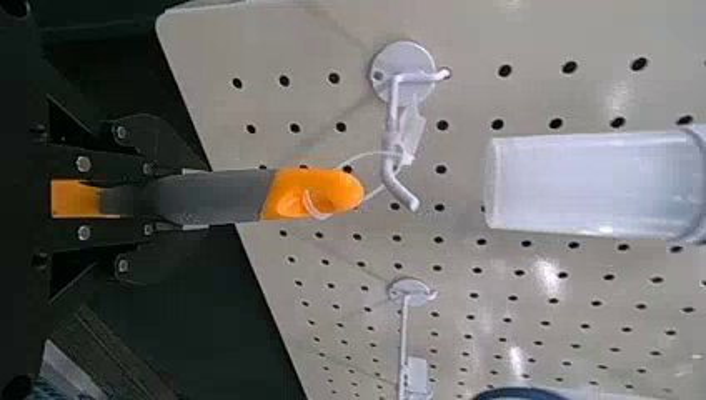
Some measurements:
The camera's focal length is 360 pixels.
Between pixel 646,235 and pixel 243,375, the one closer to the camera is pixel 646,235.
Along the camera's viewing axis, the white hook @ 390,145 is 13.2 cm out.
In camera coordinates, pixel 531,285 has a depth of 26.4 cm.
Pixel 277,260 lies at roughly 29.8 cm from the camera.
